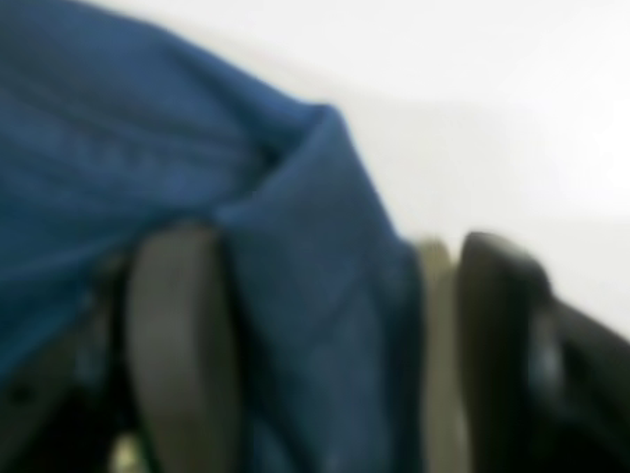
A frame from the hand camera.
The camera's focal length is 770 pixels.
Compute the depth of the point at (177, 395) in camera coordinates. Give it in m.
0.084
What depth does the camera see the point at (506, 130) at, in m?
0.119
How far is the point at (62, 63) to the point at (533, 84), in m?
0.069
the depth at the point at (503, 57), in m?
0.119
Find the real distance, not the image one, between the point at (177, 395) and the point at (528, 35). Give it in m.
0.075
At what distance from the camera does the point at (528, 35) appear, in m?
0.118
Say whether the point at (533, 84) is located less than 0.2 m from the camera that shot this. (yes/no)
yes
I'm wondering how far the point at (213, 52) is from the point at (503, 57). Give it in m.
0.043
